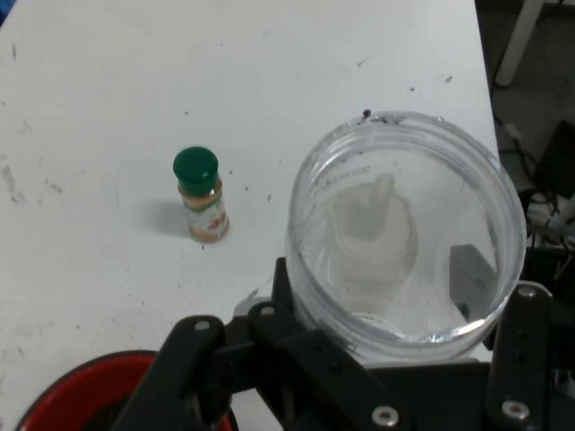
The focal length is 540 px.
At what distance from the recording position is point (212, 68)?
0.640m

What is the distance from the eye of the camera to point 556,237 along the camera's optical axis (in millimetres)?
1109

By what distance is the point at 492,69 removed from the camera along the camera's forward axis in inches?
55.92

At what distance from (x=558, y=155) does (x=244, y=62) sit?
88.4 centimetres

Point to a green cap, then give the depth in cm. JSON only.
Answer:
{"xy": [196, 168], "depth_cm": 43.2}

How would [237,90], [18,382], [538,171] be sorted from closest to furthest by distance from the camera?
[18,382] → [237,90] → [538,171]

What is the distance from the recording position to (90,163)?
1.843 feet

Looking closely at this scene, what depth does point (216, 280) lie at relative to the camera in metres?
0.489

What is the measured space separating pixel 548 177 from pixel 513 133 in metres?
0.151

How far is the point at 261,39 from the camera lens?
66.9 centimetres

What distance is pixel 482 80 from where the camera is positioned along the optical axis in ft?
2.069

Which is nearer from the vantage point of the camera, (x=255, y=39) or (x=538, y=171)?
(x=255, y=39)

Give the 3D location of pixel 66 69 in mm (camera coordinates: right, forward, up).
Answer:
(-257, 637, 170)

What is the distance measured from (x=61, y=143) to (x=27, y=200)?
0.075 meters

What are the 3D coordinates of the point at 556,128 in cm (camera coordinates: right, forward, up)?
(63.5, 130.1, 20.6)

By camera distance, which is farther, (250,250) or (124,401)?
(250,250)

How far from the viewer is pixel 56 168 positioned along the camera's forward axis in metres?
0.558

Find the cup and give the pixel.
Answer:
[404, 206]

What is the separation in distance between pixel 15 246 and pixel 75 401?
189 millimetres
